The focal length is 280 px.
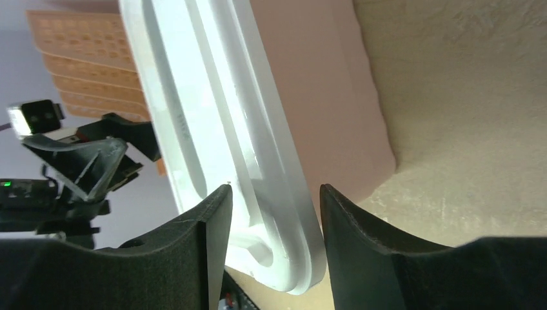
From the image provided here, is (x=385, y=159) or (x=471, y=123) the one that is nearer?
(x=471, y=123)

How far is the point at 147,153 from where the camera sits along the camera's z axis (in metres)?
0.400

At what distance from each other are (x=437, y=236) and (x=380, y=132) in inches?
3.99

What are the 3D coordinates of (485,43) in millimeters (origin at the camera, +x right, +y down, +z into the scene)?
(132, -74, 176)

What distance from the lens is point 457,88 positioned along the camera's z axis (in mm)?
197

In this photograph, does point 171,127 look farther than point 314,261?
Yes

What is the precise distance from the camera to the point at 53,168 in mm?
316

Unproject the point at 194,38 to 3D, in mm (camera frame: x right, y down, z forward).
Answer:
(-47, -67, 154)

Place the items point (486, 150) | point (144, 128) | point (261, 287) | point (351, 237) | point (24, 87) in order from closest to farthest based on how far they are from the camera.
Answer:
1. point (351, 237)
2. point (486, 150)
3. point (144, 128)
4. point (261, 287)
5. point (24, 87)

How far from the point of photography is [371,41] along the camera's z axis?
0.793 ft

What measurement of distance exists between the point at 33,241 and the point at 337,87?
20.2cm

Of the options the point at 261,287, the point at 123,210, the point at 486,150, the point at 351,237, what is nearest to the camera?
the point at 351,237

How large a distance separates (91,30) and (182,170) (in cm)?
48.9

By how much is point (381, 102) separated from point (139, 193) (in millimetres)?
907

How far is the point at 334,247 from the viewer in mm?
112

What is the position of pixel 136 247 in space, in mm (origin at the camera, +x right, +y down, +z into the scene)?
(-34, 21, 67)

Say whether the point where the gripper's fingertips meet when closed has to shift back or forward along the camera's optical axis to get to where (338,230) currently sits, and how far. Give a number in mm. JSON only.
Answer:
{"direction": "back", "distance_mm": 46}

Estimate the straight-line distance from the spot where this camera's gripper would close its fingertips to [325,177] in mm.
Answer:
58

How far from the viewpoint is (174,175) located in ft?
0.926

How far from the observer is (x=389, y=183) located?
0.265m

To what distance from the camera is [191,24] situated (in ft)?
0.502

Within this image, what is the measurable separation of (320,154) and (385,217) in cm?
12.9

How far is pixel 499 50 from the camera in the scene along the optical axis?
171mm

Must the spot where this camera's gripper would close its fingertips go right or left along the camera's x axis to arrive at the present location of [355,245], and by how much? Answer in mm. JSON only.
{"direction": "right", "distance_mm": 24}

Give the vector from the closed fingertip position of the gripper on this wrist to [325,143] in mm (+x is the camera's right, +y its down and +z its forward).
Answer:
(35, -27, 50)

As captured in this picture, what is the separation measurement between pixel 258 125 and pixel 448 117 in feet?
0.500

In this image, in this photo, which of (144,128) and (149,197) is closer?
(144,128)
